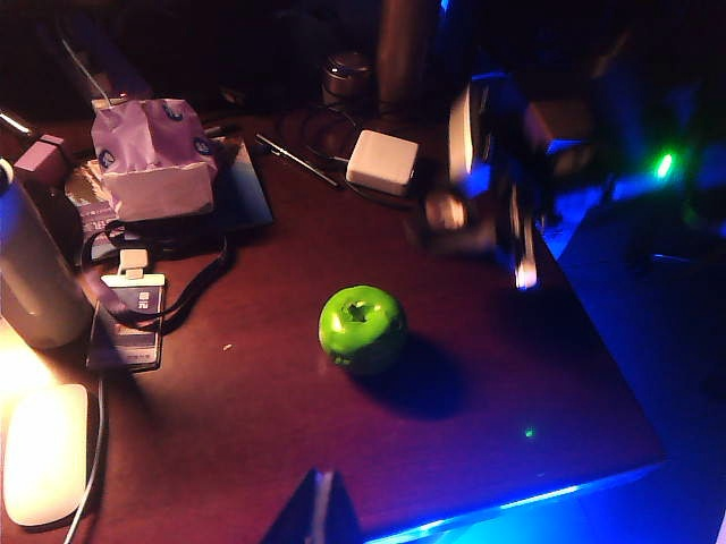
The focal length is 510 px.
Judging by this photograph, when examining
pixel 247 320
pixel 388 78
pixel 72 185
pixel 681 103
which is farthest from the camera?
pixel 388 78

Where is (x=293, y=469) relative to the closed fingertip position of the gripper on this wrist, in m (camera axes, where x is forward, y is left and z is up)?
(0.340, 0.058, -0.128)

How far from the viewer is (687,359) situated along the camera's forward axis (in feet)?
4.51

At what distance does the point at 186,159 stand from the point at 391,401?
0.32 m

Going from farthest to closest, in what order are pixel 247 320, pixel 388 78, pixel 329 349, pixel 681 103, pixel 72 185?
pixel 388 78 → pixel 72 185 → pixel 247 320 → pixel 329 349 → pixel 681 103

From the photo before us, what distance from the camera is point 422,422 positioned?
471mm

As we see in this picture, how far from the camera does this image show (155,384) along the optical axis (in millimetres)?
468

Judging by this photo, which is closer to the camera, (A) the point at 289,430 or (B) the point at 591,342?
(A) the point at 289,430

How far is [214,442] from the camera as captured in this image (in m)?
0.44

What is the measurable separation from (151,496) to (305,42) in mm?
613

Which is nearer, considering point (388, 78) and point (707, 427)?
point (388, 78)

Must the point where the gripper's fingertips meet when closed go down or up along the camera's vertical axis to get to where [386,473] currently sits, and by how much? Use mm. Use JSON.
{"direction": "down", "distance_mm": 133}

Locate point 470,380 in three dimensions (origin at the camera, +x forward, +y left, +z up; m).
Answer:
(0.501, -0.095, -0.104)

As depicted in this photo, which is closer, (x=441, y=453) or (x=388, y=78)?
(x=441, y=453)

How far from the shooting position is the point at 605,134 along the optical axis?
0.38 meters

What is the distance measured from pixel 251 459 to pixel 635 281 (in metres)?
1.40

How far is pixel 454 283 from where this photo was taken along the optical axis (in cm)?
57.1

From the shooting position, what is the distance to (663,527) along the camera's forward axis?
1.11m

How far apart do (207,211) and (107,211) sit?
0.11 metres

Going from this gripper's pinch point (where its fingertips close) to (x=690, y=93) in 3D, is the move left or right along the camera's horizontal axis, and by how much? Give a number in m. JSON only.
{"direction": "right", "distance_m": 0.214}

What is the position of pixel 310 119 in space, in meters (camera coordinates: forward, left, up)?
(0.719, 0.087, 0.215)

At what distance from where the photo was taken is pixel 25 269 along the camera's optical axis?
39.9 centimetres

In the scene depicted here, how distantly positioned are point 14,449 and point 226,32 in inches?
23.32

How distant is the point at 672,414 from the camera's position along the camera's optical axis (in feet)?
4.19

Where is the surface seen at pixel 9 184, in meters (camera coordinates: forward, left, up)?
(0.359, 0.252, 0.062)

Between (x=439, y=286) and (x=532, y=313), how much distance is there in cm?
10.3

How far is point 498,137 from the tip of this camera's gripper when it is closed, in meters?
0.32
